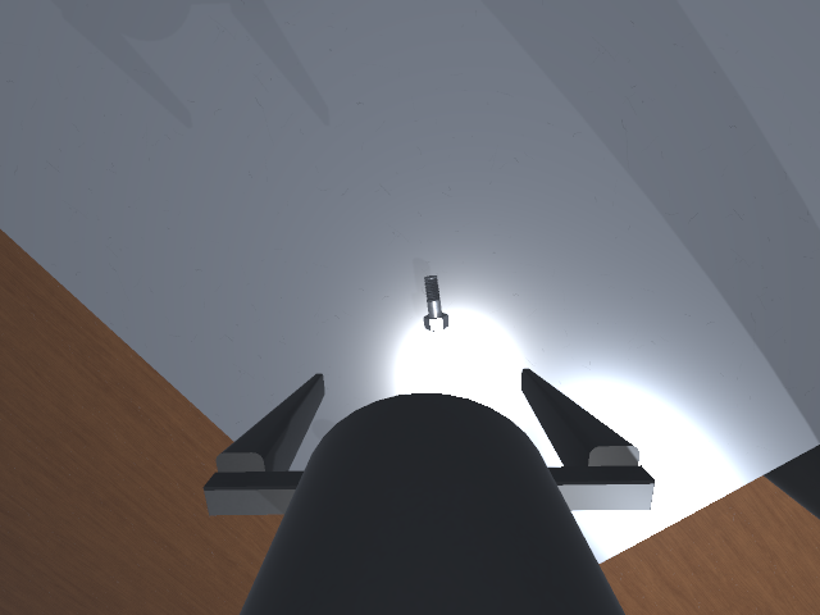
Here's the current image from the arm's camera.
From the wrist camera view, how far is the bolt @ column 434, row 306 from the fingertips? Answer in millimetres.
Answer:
107 mm
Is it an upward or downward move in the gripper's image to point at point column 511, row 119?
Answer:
up
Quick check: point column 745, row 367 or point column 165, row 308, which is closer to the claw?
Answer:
point column 165, row 308
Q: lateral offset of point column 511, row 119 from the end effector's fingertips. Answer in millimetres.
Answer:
right: 58 mm
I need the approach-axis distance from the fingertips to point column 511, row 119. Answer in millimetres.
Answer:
116 mm
